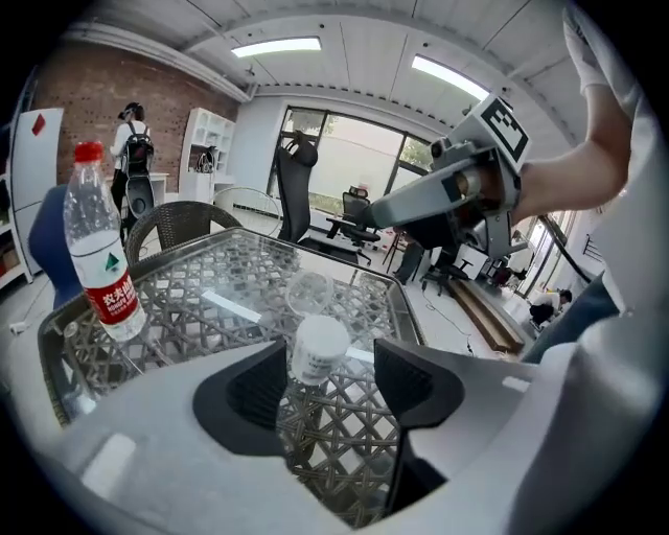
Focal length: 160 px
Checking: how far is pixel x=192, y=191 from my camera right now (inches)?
I'd say 79.3 inches.
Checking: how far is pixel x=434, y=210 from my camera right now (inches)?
I'd say 4.1 inches.
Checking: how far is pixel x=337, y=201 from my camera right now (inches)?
I'd say 126.5 inches.
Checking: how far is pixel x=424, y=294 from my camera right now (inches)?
I'd say 81.4 inches.
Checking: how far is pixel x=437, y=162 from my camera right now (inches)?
I'd say 5.9 inches.
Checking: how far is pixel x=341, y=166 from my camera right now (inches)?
I'd say 114.8 inches.
